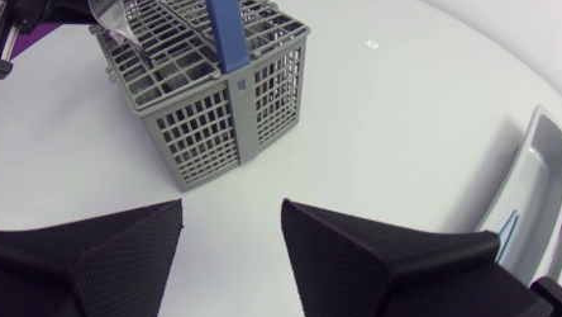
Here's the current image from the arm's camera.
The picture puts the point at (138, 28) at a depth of 0.216m.
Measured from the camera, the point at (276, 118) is 0.263m away.
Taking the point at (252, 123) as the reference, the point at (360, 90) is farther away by 0.108m.
